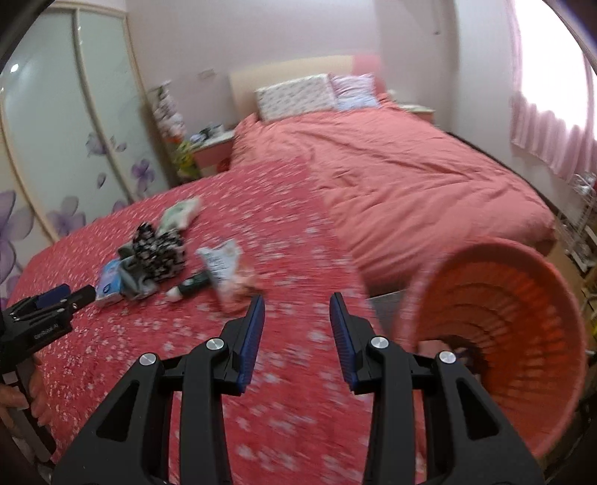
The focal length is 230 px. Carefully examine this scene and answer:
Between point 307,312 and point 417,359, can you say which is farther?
point 307,312

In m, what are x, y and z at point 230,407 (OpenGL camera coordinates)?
(-0.051, -0.123, -0.134)

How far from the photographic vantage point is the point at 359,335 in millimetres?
85

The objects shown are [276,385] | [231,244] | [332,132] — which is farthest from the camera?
[332,132]

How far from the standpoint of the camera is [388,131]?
125.7 cm

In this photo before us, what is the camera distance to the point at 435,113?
212.1cm

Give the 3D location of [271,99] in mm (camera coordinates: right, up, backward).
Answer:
(-230, 1219, -1659)

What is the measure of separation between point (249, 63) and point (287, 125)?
85.4 cm

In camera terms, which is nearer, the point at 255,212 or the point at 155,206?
the point at 255,212

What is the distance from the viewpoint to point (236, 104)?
1758 millimetres

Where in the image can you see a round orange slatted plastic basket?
(515,336)

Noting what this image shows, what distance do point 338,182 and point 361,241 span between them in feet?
1.115

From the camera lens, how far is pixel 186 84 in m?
1.579

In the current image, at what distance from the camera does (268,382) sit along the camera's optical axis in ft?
0.486

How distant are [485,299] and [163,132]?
7.835ft

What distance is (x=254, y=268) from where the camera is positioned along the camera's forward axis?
23.8 cm

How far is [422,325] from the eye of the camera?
0.291 meters

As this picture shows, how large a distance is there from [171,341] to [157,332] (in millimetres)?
24
